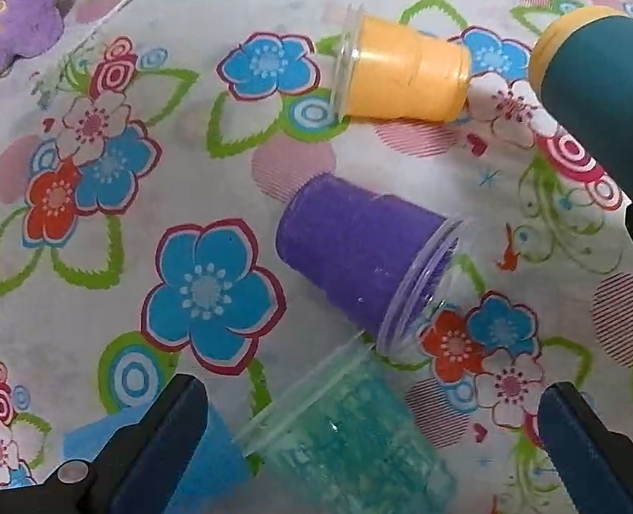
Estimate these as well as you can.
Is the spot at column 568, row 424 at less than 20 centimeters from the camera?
Yep.

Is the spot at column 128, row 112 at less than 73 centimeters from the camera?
Yep.

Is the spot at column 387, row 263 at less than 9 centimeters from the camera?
Nope.

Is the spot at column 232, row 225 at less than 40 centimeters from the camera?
Yep.

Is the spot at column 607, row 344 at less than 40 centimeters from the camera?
Yep.

